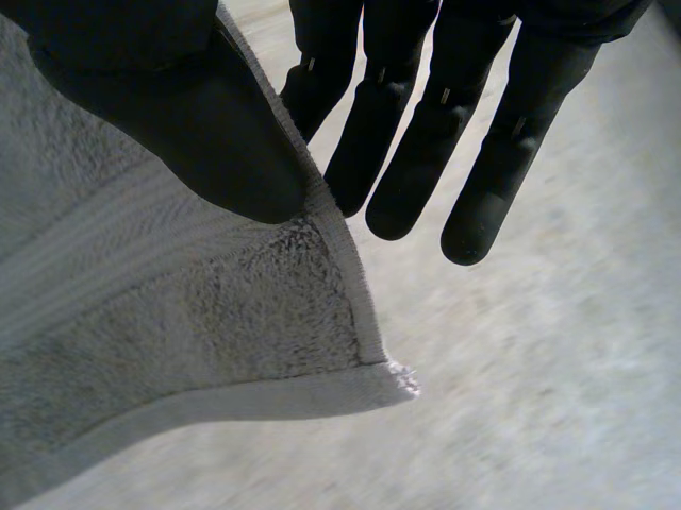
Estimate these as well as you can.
Question: Estimate the distance between the camera and the point at (596,366).
Answer: ~27.9 inches

Question: What's the distance to the point at (665,17) from the camera position?
Answer: ~42.1 inches

Question: Is the point at (436,281) located more distant from the camera compared to the point at (645,234)?
Answer: no

